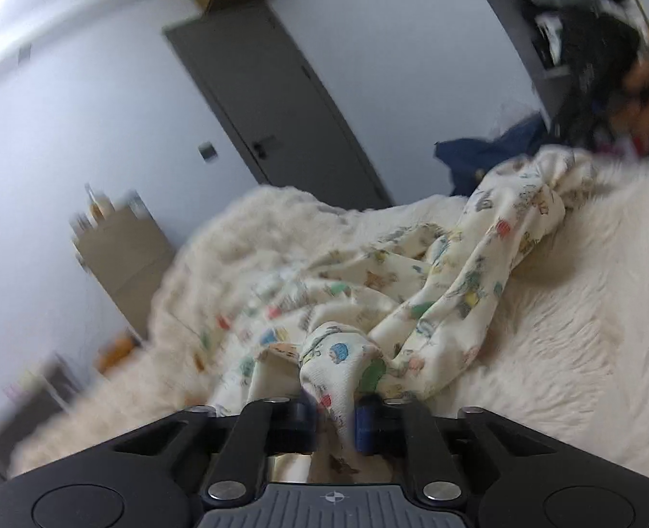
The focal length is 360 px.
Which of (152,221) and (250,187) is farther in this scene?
(250,187)

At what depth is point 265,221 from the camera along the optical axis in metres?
0.822

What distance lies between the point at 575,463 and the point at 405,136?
228.5cm

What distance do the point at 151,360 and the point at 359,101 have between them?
2028 mm

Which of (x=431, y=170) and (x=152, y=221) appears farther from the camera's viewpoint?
(x=431, y=170)

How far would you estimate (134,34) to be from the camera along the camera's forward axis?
1.768 metres

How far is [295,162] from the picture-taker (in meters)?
2.234

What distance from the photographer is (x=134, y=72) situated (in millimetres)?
1791

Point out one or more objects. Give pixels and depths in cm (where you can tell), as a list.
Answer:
- tan cabinet [125,257]: 148.1 cm
- blue bag [492,156]: 131.2 cm
- fluffy cream blanket [612,320]
- grey door [275,112]: 217.0 cm

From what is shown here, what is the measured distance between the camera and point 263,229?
80.8 cm

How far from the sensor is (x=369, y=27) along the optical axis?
1.753m

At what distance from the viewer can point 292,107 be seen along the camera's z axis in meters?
2.224

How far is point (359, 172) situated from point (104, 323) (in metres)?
1.856

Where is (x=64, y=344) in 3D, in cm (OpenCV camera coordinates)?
(-144.2, 40.0, 160.6)

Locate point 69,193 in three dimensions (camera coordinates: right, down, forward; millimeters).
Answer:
(-1422, -428, 1652)

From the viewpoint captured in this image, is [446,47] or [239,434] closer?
[239,434]

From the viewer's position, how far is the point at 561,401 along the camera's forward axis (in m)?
0.106

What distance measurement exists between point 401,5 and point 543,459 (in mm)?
2023
